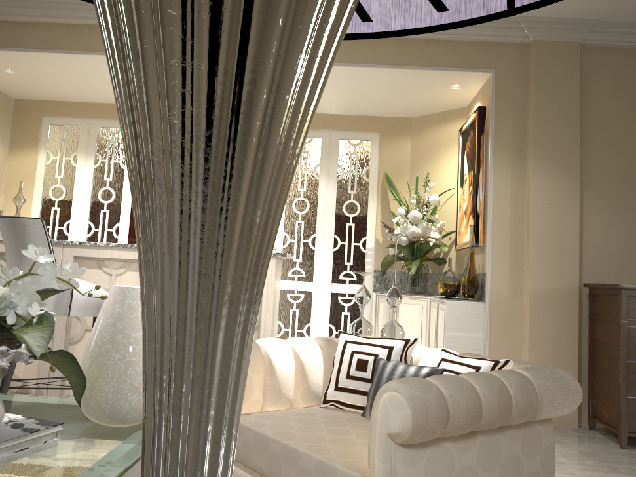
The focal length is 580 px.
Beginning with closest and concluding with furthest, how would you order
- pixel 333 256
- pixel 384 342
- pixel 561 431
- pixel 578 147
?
pixel 384 342
pixel 561 431
pixel 578 147
pixel 333 256

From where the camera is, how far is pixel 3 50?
3629 mm

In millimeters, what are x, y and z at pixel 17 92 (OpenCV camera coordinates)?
(-2379, -1154, 4554)

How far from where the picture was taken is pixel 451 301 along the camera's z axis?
3.43 m

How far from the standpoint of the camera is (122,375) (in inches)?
62.3

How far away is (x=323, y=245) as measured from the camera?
4.57m

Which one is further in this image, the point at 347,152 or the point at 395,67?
the point at 347,152

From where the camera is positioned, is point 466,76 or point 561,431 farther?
point 466,76

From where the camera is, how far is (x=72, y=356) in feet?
4.88

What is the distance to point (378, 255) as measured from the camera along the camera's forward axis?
179 inches

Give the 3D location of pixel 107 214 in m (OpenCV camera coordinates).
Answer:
(-1.69, -0.19, 4.64)

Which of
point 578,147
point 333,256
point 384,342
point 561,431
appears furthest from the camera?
point 333,256

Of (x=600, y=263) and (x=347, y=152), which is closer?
(x=600, y=263)

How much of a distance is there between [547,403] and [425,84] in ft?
9.06

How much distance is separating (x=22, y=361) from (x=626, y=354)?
279 cm

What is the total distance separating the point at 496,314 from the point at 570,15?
183 centimetres

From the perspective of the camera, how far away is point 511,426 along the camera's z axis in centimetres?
145

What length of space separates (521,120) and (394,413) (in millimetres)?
2746

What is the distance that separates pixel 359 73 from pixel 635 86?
5.52 feet

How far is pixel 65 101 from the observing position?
15.5ft

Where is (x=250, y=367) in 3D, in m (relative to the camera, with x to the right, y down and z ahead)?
(-0.20, 0.38, 1.74)

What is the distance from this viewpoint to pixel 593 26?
137 inches

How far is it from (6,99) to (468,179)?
3662 mm
